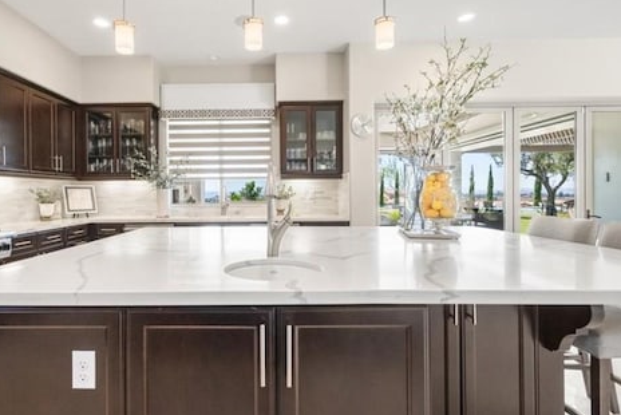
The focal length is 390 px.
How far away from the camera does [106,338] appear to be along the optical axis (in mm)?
1081

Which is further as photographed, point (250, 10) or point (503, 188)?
point (503, 188)

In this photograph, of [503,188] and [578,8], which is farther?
[503,188]

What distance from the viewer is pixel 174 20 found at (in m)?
3.69

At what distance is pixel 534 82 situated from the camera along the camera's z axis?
466cm

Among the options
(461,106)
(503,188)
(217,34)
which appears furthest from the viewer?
(503,188)

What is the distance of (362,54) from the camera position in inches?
178

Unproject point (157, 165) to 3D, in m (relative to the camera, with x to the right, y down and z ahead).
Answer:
(-1.98, -0.55, 4.75)

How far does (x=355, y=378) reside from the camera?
1182mm

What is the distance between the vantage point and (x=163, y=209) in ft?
16.4

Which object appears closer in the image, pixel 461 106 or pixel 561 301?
pixel 561 301

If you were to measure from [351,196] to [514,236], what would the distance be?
2278 mm

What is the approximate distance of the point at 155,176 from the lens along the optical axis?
4689mm

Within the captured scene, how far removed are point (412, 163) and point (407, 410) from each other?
1.37 meters

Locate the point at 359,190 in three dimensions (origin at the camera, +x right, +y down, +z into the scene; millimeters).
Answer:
(538, -200, 4536)

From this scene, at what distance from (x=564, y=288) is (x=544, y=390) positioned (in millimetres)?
917

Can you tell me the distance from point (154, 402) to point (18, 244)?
2.63 metres

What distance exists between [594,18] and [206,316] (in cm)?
491

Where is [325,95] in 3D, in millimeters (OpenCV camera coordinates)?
(172, -1398, 4819)

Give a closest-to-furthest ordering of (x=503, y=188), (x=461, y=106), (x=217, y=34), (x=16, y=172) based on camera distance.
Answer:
(x=461, y=106) < (x=16, y=172) < (x=217, y=34) < (x=503, y=188)

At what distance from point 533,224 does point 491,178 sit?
2.52 meters

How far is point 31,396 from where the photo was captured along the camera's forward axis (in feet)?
3.47

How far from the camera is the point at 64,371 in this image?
1072 millimetres
